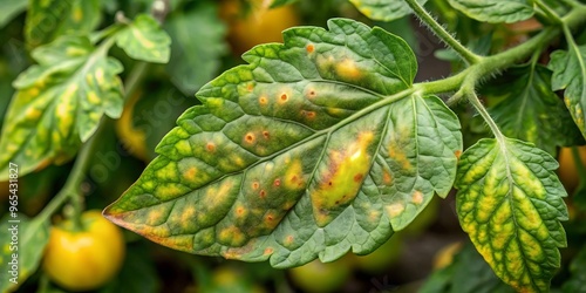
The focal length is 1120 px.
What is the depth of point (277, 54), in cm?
27.4
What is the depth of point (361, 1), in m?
0.301
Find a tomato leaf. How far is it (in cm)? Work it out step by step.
Pixel: (298, 152)
Edges: (111, 219), (442, 103)
Size in the image = √((442 − 111)² + (219 − 103)²) = 351 px
True size ≈ 8.5 cm
Depth = focal length × true size / size in the image = 1120 × 8.5 / 351 = 27.1 cm
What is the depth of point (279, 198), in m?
0.272
